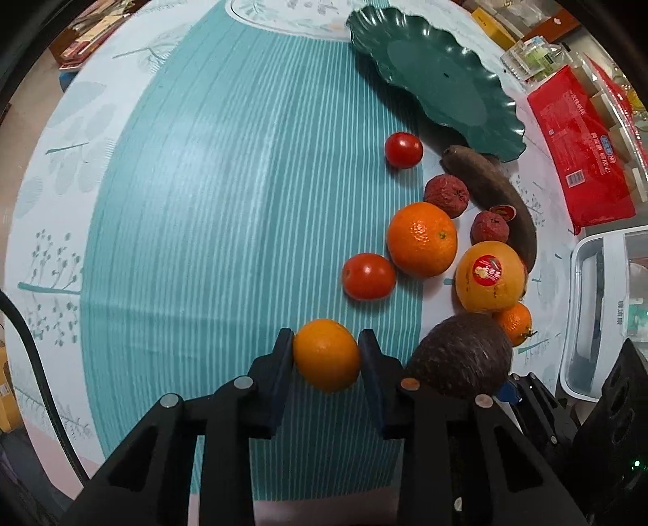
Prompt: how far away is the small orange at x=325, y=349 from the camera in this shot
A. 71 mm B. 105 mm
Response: B

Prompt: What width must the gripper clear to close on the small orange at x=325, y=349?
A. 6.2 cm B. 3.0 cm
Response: B

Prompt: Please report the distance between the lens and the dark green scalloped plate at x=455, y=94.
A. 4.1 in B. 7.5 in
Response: B

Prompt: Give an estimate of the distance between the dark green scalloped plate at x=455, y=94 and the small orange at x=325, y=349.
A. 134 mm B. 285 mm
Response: B

